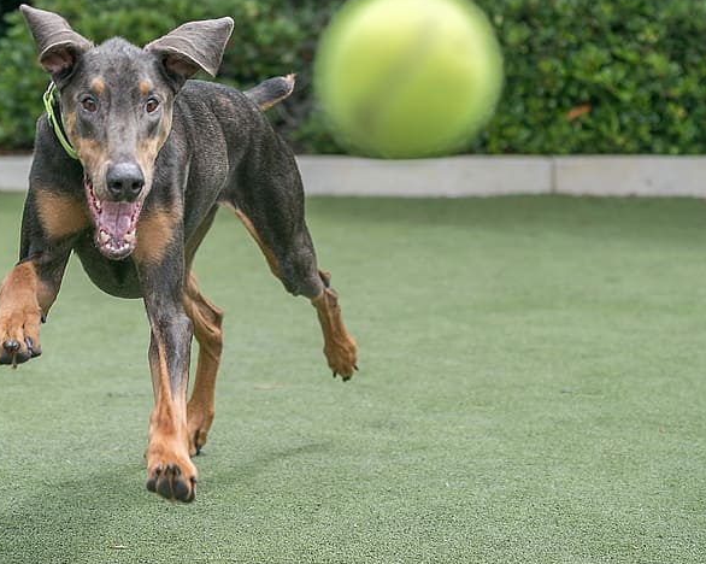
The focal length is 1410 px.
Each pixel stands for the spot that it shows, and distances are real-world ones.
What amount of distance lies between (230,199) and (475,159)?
245 inches

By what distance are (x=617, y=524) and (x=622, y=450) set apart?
73cm

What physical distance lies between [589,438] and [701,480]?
50cm

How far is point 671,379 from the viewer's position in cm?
527

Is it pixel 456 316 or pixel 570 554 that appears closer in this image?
pixel 570 554

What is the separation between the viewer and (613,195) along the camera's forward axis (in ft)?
34.6

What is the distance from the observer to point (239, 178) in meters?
4.50

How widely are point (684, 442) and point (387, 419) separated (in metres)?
0.95

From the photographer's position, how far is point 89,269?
384cm

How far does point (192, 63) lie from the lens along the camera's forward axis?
140 inches

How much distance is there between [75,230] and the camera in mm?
3626

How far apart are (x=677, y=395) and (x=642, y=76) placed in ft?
20.0

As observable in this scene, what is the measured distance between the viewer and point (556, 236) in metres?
8.76

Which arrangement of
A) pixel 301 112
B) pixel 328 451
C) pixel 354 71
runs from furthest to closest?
pixel 301 112, pixel 354 71, pixel 328 451

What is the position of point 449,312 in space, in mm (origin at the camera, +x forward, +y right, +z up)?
(6506, 445, -141)

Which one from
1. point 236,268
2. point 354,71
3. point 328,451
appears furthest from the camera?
point 236,268

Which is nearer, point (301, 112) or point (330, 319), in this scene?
point (330, 319)

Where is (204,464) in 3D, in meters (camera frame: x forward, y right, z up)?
(4.16, -0.44, -0.54)

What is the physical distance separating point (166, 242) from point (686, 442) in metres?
1.81

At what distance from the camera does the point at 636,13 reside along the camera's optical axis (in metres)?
10.8

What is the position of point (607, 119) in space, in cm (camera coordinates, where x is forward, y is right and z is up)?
(1080, 194, 124)

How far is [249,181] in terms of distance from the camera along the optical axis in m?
4.52

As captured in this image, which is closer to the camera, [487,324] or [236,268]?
[487,324]
